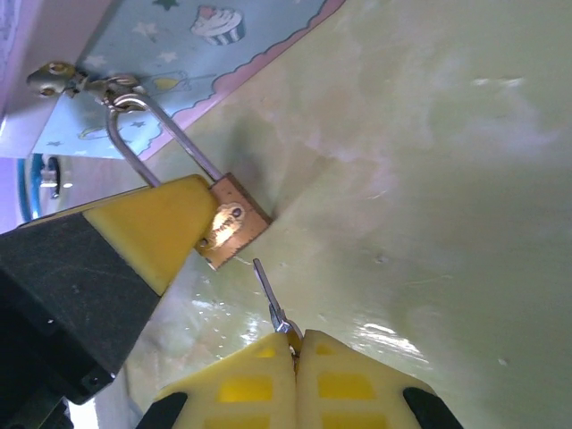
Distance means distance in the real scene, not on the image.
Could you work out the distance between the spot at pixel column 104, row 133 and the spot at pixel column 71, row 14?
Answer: Looks like 86 mm.
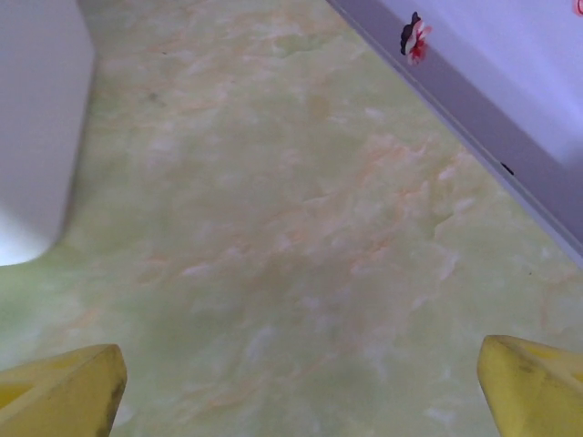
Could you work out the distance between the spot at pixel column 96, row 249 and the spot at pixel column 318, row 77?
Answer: Looks like 207 mm.
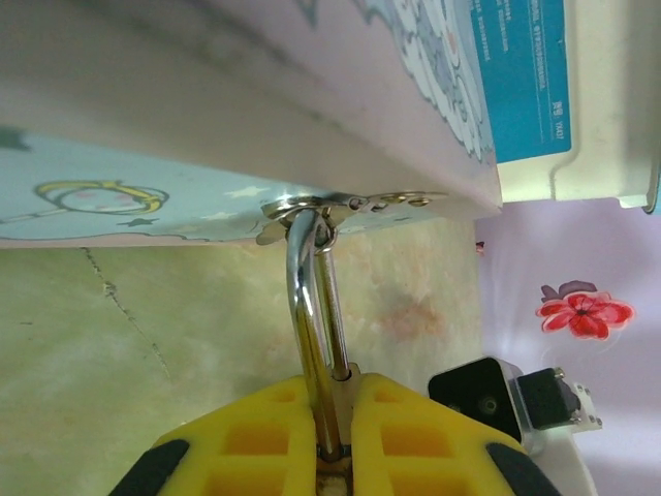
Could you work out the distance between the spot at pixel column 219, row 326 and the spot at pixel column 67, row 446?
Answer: Looks like 49 mm.
